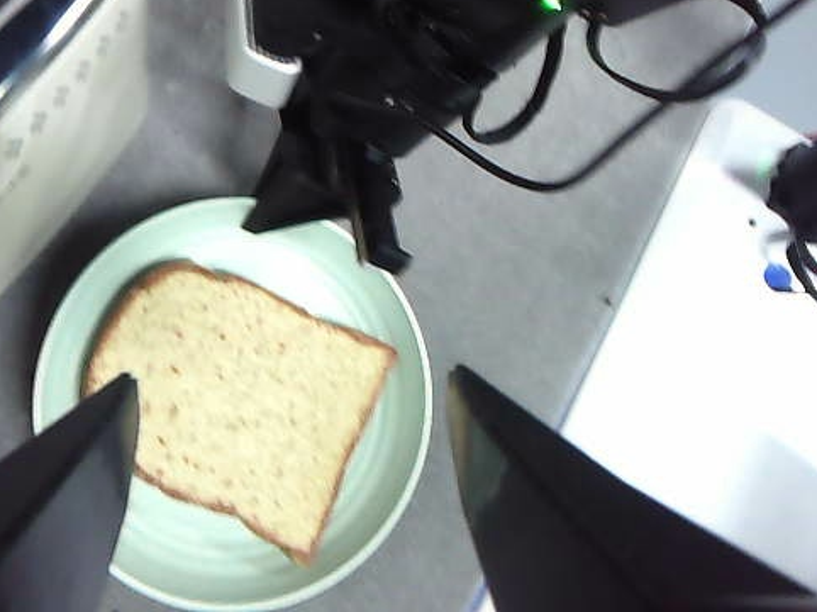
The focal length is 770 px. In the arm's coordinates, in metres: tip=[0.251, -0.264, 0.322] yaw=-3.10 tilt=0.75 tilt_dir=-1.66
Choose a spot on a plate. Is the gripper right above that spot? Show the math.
Plate: at (190, 556)
Spot straight below the gripper: (232, 474)
Gap right in the image ≈ -0.019 m
Gap up in the image ≈ -0.036 m
Image right, in the arm's axes = (cos(yaw), sin(yaw)) = (cos(-3.10), sin(-3.10)) = (-0.999, -0.042)
Image up, in the arm's axes = (-sin(yaw), cos(yaw)) = (0.042, -0.999)
Move = gap right · image right + gap up · image up = -0.019 · (-0.999, -0.042) + (-0.036) · (0.042, -0.999) = (0.017, 0.037) m
Target = tip + move = (0.251, -0.264) + (0.017, 0.037) = (0.268, -0.227) m
Distance to move = √(0.017² + 0.037²) = 0.041 m
Lined up (within 0.02 m)? 0.041 ≥ 0.02, so no
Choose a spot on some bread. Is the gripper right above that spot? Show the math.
Bread: at (258, 390)
Spot straight below the gripper: (232, 474)
Gap right in the image ≈ 0.012 m
Gap up in the image ≈ 0.041 m
Image right, in the arm's axes = (cos(yaw), sin(yaw)) = (cos(-3.10), sin(-3.10)) = (-0.999, -0.042)
Image up, in the arm's axes = (-sin(yaw), cos(yaw)) = (0.042, -0.999)
Move = gap right · image right + gap up · image up = 0.012 · (-0.999, -0.042) + 0.041 · (0.042, -0.999) = (-0.010, -0.041) m
Target = tip + move = (0.251, -0.264) + (-0.010, -0.041) = (0.241, -0.305) m
Distance to move = √((-0.010)² + (-0.041)²) = 0.042 m
Lined up (within 0.02 m)? 0.042 ≥ 0.02, so no
